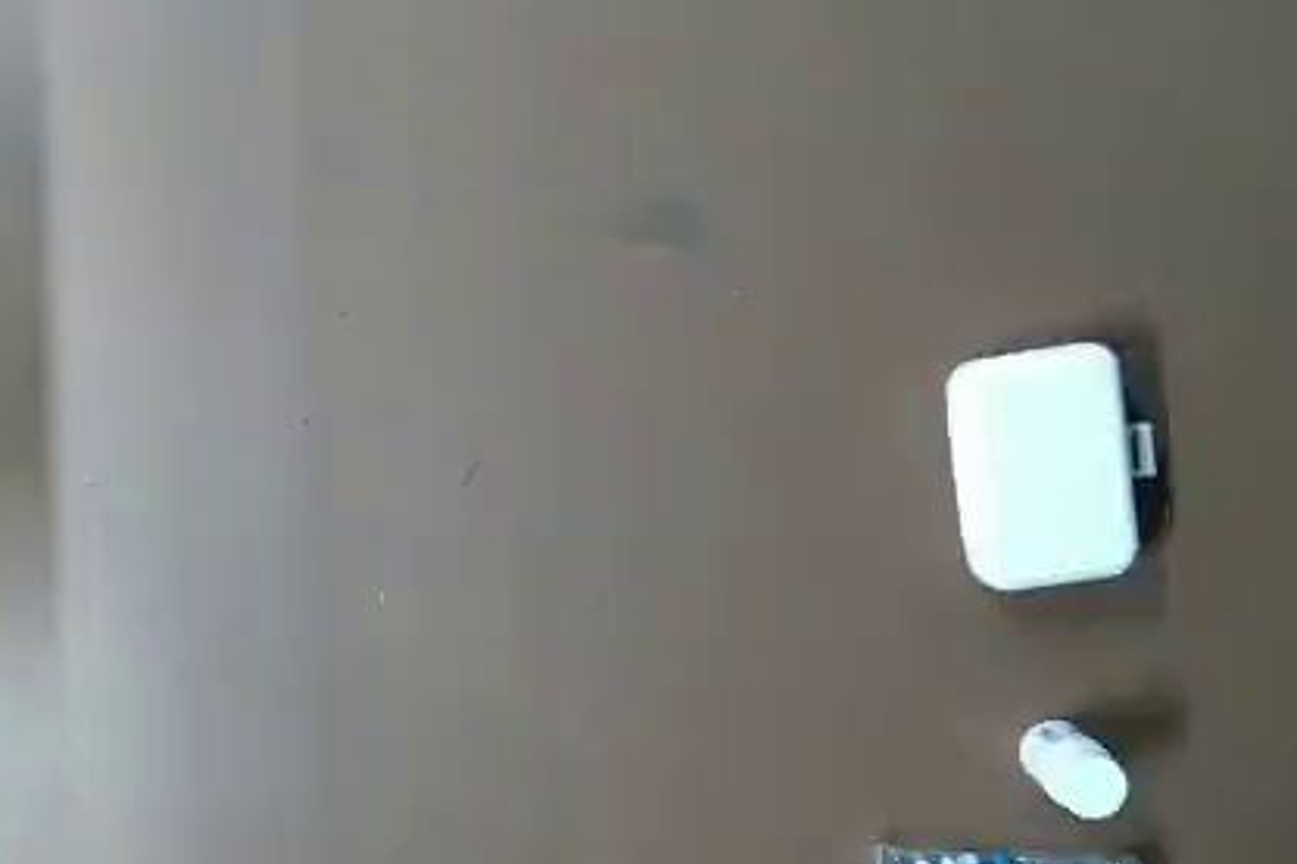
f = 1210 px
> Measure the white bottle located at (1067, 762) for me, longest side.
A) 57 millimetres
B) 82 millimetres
A
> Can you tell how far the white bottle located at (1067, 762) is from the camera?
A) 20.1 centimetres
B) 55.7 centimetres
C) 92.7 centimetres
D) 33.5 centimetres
B
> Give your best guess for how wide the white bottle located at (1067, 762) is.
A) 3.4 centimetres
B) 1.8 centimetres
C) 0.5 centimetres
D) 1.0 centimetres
A
